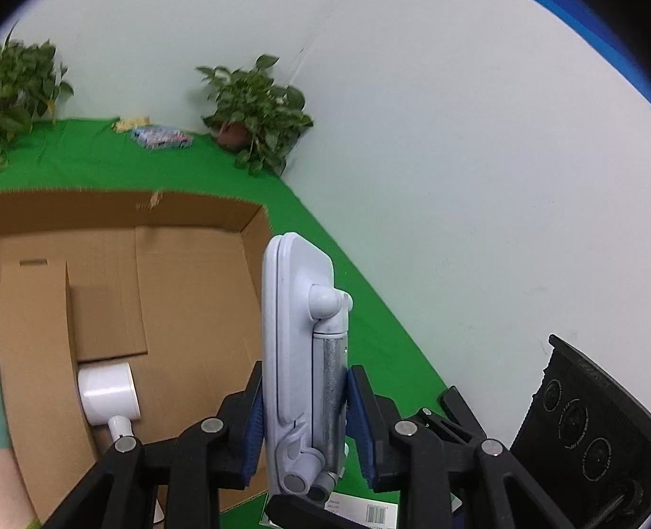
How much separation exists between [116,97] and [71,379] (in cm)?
113.2

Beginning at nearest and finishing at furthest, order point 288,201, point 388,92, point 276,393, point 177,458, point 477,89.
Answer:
point 177,458
point 276,393
point 477,89
point 388,92
point 288,201

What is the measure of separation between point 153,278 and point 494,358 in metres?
0.67

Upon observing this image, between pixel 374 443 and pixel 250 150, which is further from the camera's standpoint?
pixel 250 150

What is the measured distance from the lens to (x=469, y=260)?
0.61 meters

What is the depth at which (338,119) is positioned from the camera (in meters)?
0.90

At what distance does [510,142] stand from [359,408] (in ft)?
2.21

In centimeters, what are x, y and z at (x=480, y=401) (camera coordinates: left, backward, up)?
(-37.3, -56.7, -31.2)

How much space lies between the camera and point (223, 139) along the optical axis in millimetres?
1038

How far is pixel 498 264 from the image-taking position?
1.832ft

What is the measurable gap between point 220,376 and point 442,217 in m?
0.59

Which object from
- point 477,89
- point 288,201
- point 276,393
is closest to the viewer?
point 276,393

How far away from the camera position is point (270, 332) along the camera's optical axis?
9.6cm

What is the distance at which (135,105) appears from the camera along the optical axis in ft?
2.79

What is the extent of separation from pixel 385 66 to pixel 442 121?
0.30m

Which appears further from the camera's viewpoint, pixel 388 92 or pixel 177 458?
pixel 388 92

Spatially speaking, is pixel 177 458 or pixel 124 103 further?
pixel 124 103

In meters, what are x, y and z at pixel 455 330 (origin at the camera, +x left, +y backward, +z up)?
(-0.309, -0.633, -0.151)

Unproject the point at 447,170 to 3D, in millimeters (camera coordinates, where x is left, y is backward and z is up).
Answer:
(-296, -646, 232)

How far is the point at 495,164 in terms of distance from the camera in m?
0.55

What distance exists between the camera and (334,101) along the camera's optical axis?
0.92 m

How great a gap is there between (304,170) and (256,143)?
0.660 feet

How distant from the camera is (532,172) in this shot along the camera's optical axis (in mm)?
490
